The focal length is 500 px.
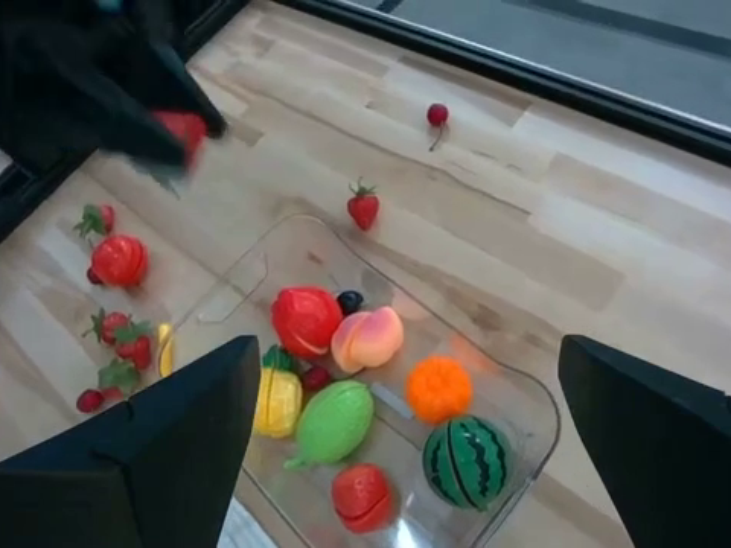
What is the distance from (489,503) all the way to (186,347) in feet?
1.01

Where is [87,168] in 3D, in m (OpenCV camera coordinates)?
(-0.356, -0.135, 0.639)

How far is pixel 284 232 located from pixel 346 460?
0.24 metres

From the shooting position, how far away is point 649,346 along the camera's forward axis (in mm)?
384

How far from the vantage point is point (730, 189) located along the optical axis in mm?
422

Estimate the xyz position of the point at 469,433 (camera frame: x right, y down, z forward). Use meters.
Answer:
(0.071, 0.108, 0.335)

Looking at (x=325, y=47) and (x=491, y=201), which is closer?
(x=491, y=201)

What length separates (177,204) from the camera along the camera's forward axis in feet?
1.88

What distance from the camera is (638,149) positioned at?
0.46 metres

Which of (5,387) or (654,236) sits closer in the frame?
(654,236)

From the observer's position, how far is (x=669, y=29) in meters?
1.59

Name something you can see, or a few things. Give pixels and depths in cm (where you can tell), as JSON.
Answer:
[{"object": "single cherry", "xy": [436, 116], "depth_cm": 52.0}, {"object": "orange fruit", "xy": [436, 387], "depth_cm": 37.1}, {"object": "striped dark green ball", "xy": [466, 460], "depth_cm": 32.4}, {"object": "clear plastic tub", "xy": [524, 387]}]

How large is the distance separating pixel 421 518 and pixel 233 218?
35.1 centimetres

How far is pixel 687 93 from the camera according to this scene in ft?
4.82

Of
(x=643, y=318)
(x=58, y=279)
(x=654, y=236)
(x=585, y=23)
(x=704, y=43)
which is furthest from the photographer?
(x=585, y=23)

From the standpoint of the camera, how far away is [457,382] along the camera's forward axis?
0.37 meters

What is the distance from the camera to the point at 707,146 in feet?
1.41

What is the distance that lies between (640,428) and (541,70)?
1.678ft
